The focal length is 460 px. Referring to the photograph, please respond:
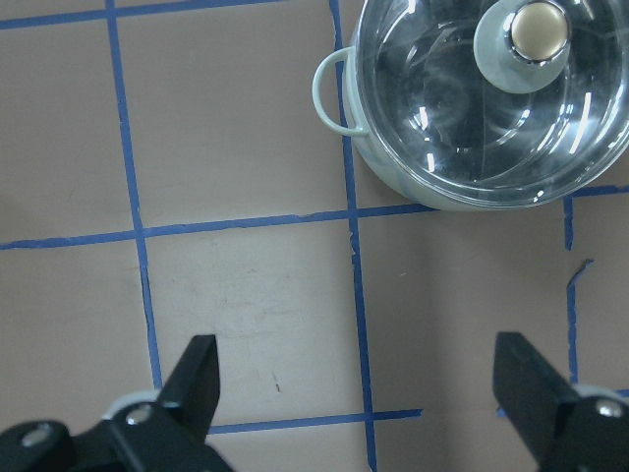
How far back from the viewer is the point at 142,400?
0.343ft

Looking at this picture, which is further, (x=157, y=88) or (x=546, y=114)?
(x=157, y=88)

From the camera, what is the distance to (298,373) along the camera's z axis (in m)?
0.526

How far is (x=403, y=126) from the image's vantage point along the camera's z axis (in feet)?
1.318

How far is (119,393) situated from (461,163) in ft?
1.482

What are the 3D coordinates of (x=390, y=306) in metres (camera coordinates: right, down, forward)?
(0.077, 0.081, 0.519)

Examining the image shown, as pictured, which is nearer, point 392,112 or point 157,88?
point 392,112

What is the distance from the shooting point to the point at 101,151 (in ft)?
1.655

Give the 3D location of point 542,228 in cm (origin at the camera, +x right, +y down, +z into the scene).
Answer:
(24.3, -0.6, 50.9)

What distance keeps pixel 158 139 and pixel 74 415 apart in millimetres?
334

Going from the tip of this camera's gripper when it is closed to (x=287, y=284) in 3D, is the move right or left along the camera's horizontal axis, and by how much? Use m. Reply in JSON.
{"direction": "left", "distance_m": 0.051}

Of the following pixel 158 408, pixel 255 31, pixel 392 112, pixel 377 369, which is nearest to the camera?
pixel 158 408

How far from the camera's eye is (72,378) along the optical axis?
0.528 meters

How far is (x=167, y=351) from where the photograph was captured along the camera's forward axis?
0.525 meters

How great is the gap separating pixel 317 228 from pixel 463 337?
0.677 ft

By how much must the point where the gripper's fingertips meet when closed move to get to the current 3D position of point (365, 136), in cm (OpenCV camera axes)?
(2.5, -12.3, 23.7)

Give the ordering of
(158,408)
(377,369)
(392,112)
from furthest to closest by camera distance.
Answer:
(377,369)
(392,112)
(158,408)

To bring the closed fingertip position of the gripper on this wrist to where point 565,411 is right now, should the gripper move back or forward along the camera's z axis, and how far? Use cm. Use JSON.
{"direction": "back", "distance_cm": 5.3}

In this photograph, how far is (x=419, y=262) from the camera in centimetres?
51.4

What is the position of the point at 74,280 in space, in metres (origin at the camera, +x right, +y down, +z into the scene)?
(-0.280, 0.052, 0.517)

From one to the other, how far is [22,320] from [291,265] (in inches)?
12.36

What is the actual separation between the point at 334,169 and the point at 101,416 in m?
0.391

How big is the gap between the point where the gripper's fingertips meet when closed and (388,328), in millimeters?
374

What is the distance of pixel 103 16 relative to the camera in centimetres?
49.1

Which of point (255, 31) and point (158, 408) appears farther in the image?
point (255, 31)

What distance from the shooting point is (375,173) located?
0.465 meters

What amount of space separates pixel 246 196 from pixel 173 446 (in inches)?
17.11
